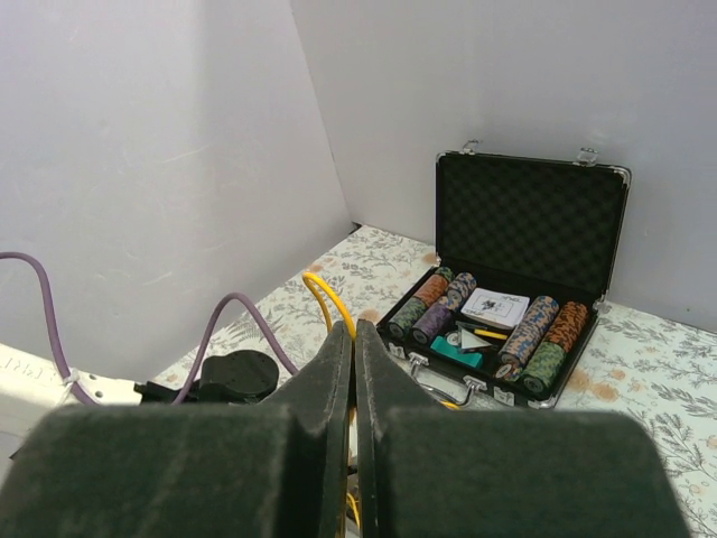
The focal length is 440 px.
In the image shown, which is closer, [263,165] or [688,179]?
[688,179]

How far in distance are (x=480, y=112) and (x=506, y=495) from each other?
769 millimetres

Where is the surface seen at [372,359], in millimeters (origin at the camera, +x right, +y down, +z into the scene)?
(3, 20, 105)

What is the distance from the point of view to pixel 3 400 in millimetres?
341

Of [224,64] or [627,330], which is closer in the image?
[627,330]

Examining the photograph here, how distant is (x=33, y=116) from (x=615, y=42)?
799 millimetres

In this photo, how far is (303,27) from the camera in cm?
88.0

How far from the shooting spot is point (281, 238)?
100.5 cm

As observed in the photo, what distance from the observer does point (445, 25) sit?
67.8 centimetres

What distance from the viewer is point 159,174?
2.550 ft

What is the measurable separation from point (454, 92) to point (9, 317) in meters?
0.799

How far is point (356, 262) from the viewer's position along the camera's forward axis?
974 mm

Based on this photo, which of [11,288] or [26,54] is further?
[11,288]

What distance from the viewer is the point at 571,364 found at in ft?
1.963

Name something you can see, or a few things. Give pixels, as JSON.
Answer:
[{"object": "yellow cable", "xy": [337, 302]}]

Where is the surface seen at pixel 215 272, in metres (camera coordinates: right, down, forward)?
(-0.297, -0.002, 0.911)

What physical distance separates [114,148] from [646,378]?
0.874 metres

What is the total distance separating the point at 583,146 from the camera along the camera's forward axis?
635 mm
